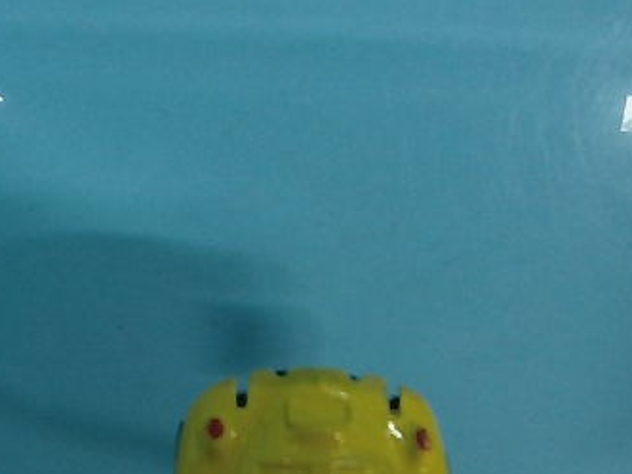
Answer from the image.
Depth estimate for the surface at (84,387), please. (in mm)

190 mm

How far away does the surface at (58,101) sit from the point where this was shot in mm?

168 mm

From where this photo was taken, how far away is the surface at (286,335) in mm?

190 mm

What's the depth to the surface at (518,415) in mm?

198 mm

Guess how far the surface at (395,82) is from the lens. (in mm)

173 mm

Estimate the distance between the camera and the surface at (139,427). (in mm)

195 mm

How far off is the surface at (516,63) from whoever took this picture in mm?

173 mm

